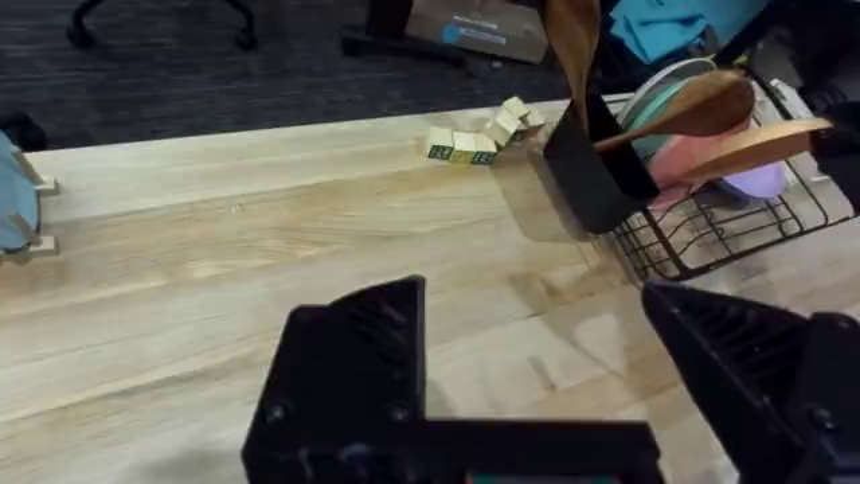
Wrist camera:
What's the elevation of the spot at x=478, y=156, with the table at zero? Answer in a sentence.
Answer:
It's 2 centimetres up.
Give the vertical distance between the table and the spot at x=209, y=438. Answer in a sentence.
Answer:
Its height is 0 centimetres.
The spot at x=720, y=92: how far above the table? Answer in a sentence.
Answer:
It's 24 centimetres up.
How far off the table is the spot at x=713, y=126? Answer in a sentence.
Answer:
Its height is 21 centimetres.
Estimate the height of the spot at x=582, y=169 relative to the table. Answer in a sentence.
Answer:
Its height is 9 centimetres.
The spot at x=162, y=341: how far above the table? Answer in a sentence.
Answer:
Its height is 0 centimetres.
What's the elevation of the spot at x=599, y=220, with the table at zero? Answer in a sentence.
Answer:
Its height is 7 centimetres.
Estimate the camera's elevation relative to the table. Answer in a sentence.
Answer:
The camera is at 51 centimetres.
